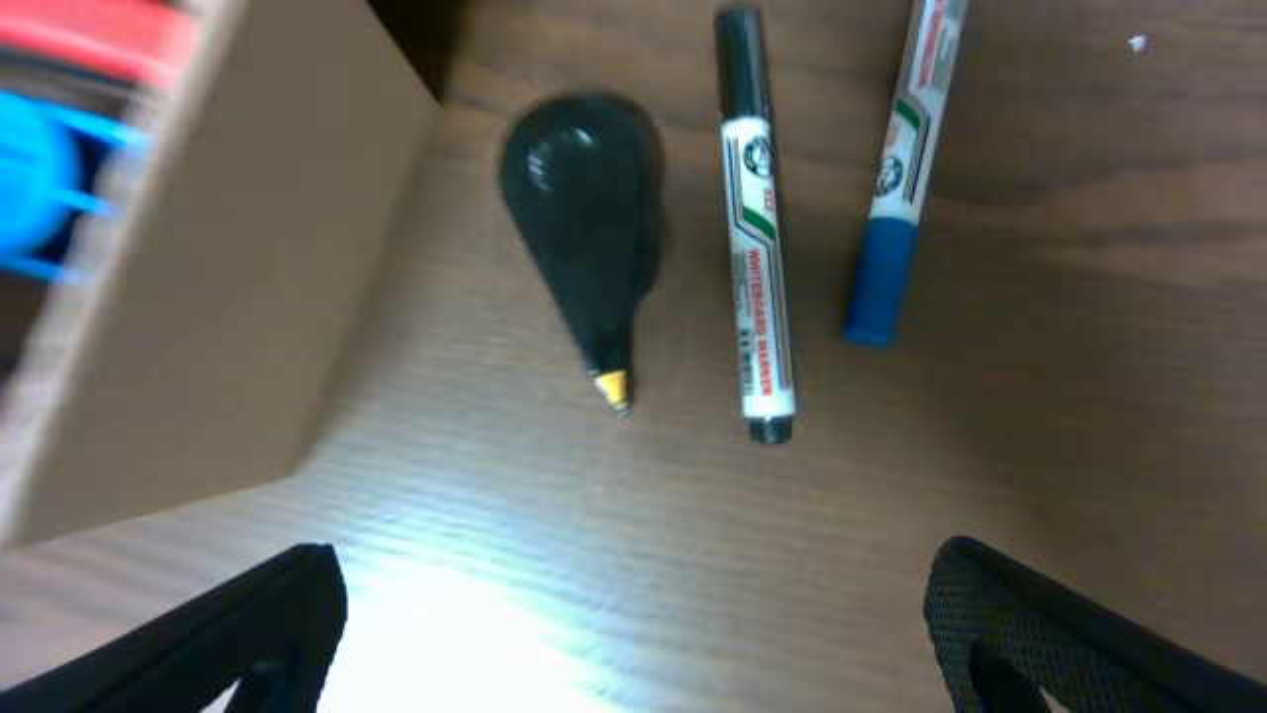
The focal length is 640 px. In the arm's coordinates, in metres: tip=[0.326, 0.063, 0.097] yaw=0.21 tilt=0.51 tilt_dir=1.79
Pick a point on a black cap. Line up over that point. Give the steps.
Black cap: at (741, 100)
Spot straight below the gripper: (629, 492)
Offset right in the picture ≈ 0.035 m
Offset up in the picture ≈ 0.124 m
Picture right, in the arm's axes = (cos(yaw), sin(yaw)) = (cos(0.21), sin(0.21)) = (0.978, 0.208)
Picture up, in the arm's axes = (-sin(yaw), cos(yaw)) = (-0.208, 0.978)
Move = offset right × picture right + offset up × picture up = 0.035 × (0.978, 0.208) + 0.124 × (-0.208, 0.978) = (0.008, 0.129) m
Target = tip + move = (0.326, 0.063) + (0.008, 0.129) = (0.334, 0.192) m
Length of the move = √(0.008² + 0.129²) = 0.129 m
Already lined up (within 0.02 m)? 0.129 ≥ 0.02, so no
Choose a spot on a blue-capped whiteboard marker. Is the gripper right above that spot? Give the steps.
Blue-capped whiteboard marker: at (895, 220)
Spot straight below the gripper: (629, 492)
Offset right in the picture ≈ 0.081 m
Offset up in the picture ≈ 0.085 m
Picture right, in the arm's axes = (cos(yaw), sin(yaw)) = (cos(0.21), sin(0.21)) = (0.978, 0.208)
Picture up, in the arm's axes = (-sin(yaw), cos(yaw)) = (-0.208, 0.978)
Move = offset right × picture right + offset up × picture up = 0.081 × (0.978, 0.208) + 0.085 × (-0.208, 0.978) = (0.062, 0.100) m
Target = tip + move = (0.326, 0.063) + (0.062, 0.100) = (0.388, 0.163) m
Length of the move = √(0.062² + 0.100²) = 0.118 m
Lined up (within 0.02 m)? 0.118 ≥ 0.02, so no
